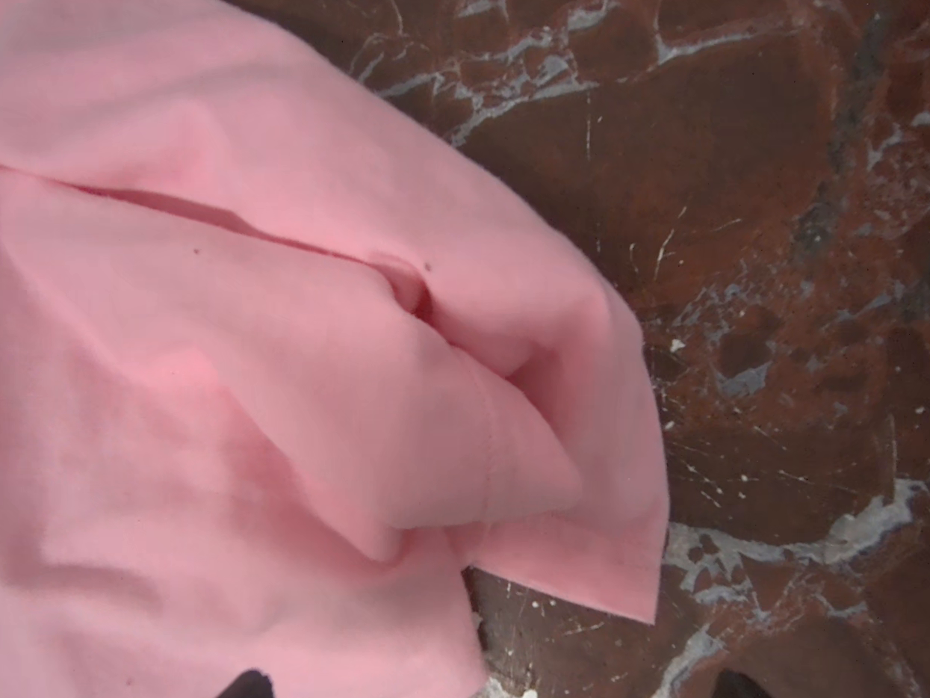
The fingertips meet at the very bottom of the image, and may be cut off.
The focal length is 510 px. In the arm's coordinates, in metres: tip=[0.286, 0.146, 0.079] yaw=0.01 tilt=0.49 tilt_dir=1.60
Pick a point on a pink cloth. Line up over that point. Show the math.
Pink cloth: pixel (214, 371)
Spot straight below the gripper: (483, 576)
Error right in the picture ~ -0.068 m
Error up in the picture ~ 0.060 m
Picture right, in the arm's axes = (cos(yaw), sin(yaw)) = (cos(0.01), sin(0.01)) = (1.000, 0.010)
Picture up, in the arm's axes = (-sin(yaw), cos(yaw)) = (-0.010, 1.000)
Move = error right * picture right + error up * picture up = -0.068 * (1.000, 0.010) + 0.060 * (-0.010, 1.000) = (-0.069, 0.059) m
Target = tip + move = (0.286, 0.146) + (-0.069, 0.059) = (0.217, 0.205) m
Distance to move = sqrt((-0.069)**2 + 0.059**2) = 0.091 m
Lined up to begin with (within 0.02 m)? 0.091 >= 0.02, so no
